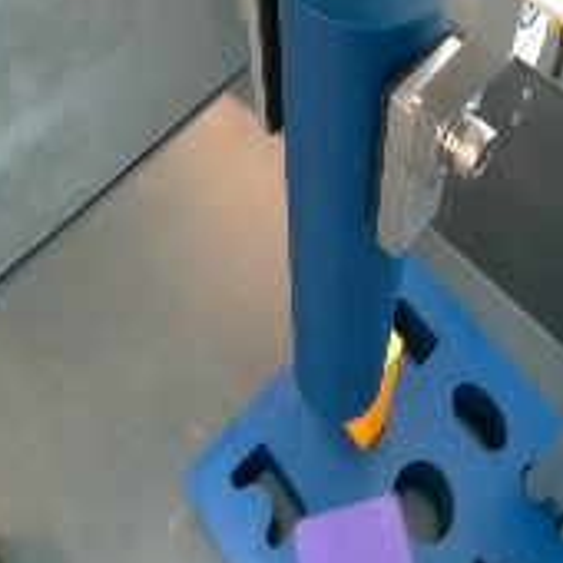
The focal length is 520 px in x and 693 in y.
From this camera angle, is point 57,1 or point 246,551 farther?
point 57,1

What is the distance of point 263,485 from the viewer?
0.411 metres

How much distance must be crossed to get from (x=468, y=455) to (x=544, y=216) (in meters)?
0.168

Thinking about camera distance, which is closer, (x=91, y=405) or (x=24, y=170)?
(x=91, y=405)

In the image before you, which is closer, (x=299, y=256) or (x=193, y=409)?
(x=299, y=256)

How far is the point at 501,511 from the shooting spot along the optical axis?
0.349 meters

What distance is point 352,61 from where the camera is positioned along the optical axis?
109mm

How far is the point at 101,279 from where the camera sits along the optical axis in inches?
19.70

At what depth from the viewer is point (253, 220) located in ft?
1.708

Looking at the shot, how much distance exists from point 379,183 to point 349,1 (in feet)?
0.119

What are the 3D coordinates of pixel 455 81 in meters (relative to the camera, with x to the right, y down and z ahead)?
(0.035, -0.031, 0.102)

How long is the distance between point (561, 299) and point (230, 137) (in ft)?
1.157

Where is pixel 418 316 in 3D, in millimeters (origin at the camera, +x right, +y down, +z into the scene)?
(112, 21, 414)

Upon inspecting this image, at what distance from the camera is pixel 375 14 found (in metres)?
0.104

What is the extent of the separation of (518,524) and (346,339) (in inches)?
9.62

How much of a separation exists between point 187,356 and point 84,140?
0.205 meters

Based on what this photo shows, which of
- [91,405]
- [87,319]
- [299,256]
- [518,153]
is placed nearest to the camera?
[299,256]

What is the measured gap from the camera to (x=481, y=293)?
1.557 ft

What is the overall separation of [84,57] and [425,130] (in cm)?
50.1

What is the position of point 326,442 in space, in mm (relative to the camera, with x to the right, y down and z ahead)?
(33, 87, 376)

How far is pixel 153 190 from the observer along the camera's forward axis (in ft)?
1.774

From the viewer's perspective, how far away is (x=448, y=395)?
15.15 inches

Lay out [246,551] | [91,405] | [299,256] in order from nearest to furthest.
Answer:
[299,256] < [246,551] < [91,405]
